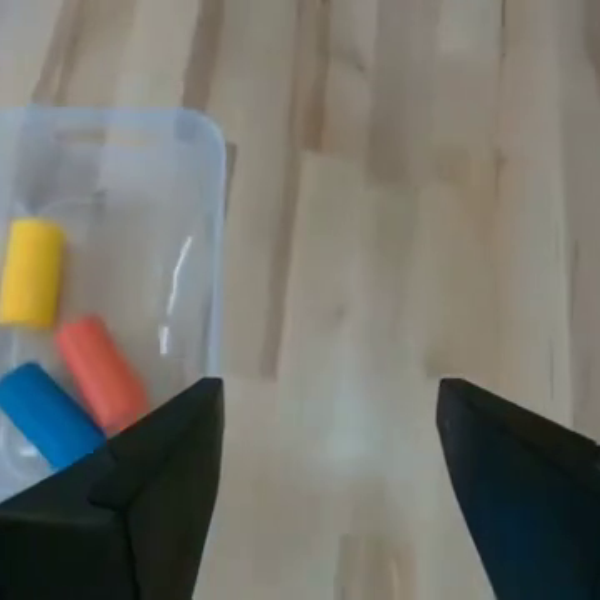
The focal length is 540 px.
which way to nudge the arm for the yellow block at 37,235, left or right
Left.

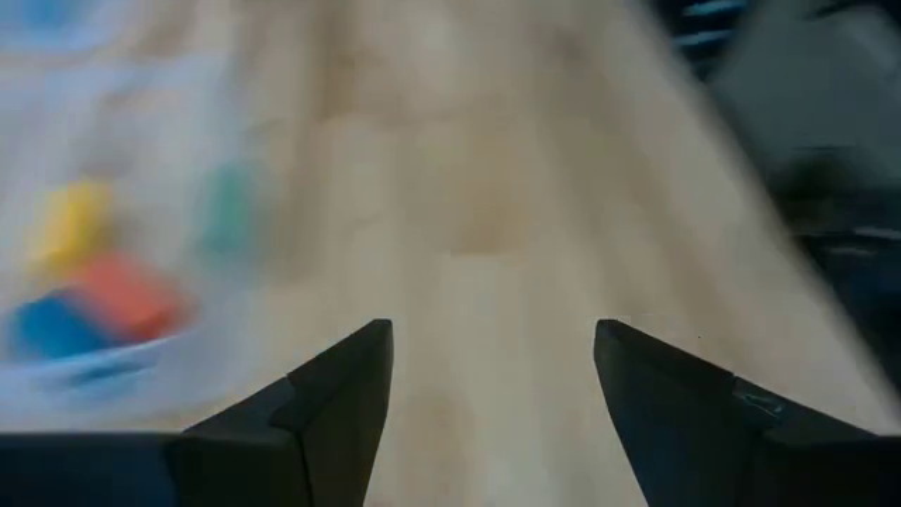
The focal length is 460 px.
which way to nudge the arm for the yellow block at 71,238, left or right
Left.

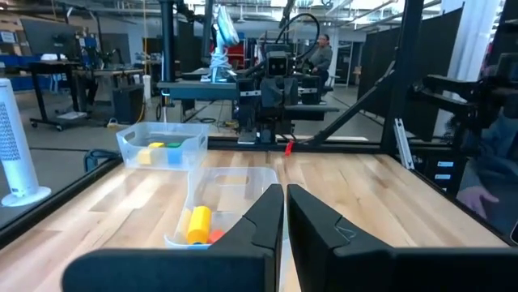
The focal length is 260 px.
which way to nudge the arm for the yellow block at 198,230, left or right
Left.

